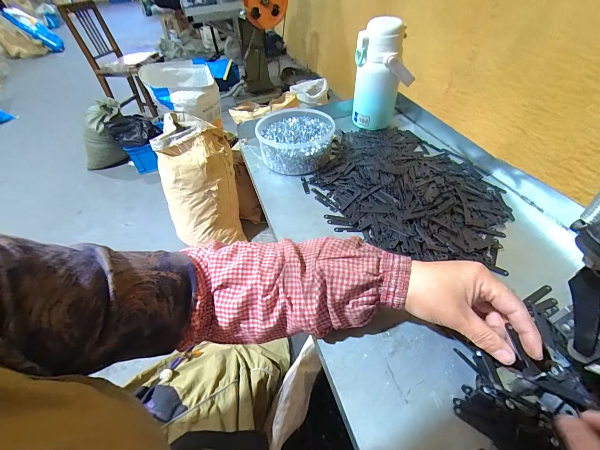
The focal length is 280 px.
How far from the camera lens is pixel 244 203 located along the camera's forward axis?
5.478 ft

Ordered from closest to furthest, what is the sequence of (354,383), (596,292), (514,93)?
(596,292) → (354,383) → (514,93)

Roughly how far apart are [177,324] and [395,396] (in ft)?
0.733

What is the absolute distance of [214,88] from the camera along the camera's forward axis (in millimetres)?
1417

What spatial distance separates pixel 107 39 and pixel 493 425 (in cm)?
289.1

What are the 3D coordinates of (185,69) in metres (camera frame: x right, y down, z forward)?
(-0.624, -0.850, 1.517)

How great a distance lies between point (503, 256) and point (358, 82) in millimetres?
432

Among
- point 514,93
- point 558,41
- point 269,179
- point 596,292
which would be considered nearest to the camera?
point 596,292

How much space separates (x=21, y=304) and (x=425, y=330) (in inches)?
13.86

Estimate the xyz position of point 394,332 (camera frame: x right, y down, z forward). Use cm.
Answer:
(10.7, 12.1, 31.2)

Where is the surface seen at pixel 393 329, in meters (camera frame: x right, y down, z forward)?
(0.106, 0.119, 0.315)

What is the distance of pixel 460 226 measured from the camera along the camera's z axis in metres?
0.404

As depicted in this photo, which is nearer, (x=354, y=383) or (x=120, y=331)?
(x=120, y=331)

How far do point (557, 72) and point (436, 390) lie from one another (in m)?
1.407

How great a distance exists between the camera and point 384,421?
0.846ft

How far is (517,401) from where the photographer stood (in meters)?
0.250

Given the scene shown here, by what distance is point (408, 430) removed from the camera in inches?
9.90

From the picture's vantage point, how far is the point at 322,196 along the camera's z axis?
0.482 metres

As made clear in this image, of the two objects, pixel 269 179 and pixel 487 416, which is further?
pixel 269 179

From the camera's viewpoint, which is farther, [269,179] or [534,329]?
[269,179]

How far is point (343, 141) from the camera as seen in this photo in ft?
2.014

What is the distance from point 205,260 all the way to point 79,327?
0.124 m

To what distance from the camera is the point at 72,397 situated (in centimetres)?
19.0
